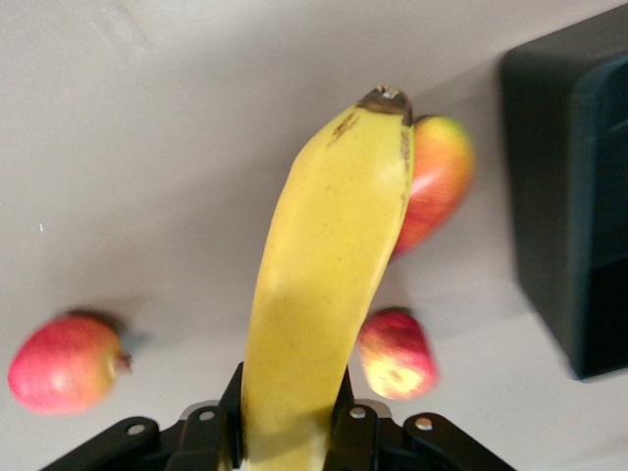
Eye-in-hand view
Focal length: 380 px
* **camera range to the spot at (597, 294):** 13.3 in
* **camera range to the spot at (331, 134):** 4.0 in
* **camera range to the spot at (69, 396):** 11.8 in
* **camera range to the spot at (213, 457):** 3.5 in
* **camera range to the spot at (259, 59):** 9.5 in
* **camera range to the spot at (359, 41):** 9.5 in
